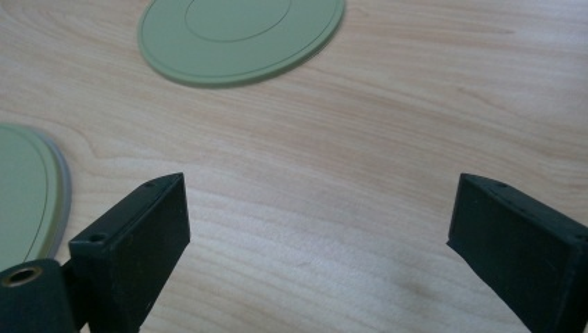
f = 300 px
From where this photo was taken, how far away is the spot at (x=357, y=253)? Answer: The spot at (x=357, y=253) sits about 13.6 centimeters away.
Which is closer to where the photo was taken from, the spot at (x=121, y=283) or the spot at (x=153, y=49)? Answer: I'd say the spot at (x=121, y=283).
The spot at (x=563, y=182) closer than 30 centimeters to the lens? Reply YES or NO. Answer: YES
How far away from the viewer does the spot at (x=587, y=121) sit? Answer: I'd say 15.4 centimeters.
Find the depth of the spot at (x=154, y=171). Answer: Estimated at 17.0 centimeters.
